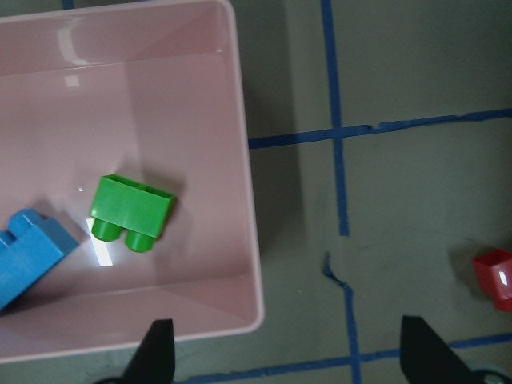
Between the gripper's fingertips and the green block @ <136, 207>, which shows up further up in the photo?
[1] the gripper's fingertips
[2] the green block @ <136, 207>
[2]
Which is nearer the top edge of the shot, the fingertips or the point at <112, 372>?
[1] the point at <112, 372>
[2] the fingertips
[2]
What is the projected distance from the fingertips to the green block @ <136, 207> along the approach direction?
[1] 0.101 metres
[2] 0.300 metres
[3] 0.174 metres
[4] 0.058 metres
[3]
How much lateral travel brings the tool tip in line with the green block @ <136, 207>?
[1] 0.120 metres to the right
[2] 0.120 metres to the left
[2]
